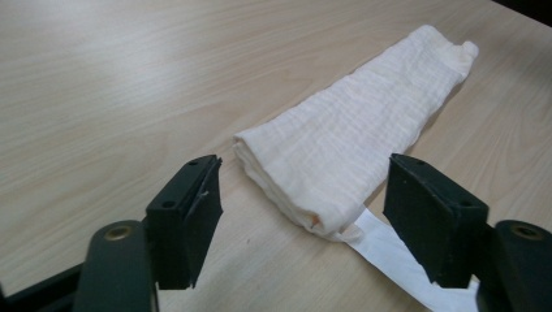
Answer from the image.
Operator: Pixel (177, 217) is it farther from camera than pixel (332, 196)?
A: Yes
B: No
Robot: B
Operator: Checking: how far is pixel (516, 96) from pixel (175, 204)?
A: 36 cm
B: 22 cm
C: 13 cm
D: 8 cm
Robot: A
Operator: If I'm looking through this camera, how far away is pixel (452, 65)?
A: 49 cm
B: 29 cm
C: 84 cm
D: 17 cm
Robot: B
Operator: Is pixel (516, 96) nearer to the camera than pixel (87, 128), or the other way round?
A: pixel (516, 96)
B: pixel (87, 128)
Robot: B
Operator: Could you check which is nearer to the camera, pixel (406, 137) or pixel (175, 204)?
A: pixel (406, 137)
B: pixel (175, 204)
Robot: B
